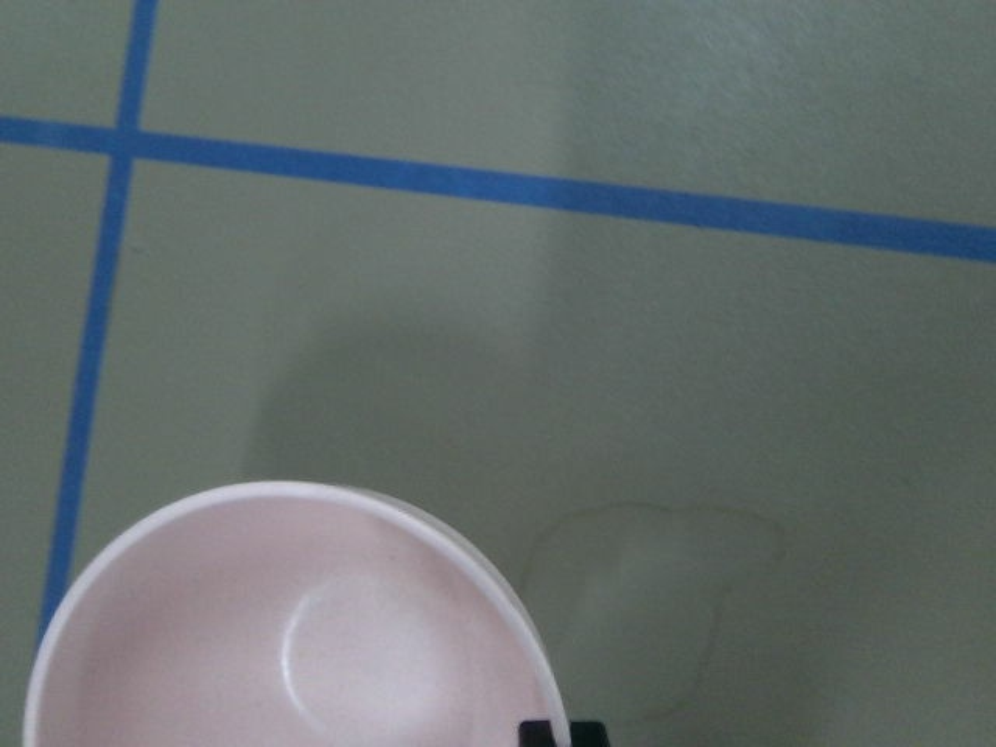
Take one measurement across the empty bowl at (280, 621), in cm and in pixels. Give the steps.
Actual size ≈ 10.7 cm
Opposite edges: (56, 614), (525, 614)
Size in pixels = 525 - 56 = 469 px
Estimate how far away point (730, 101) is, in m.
0.22
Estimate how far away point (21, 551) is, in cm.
26.6
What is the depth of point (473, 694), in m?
0.20
